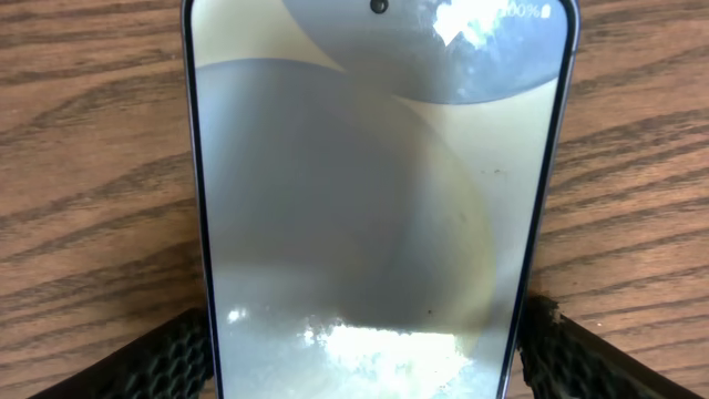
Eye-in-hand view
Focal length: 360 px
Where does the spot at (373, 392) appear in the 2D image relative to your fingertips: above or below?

below

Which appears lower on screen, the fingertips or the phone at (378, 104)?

the fingertips

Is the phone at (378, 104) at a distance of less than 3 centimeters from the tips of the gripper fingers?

no

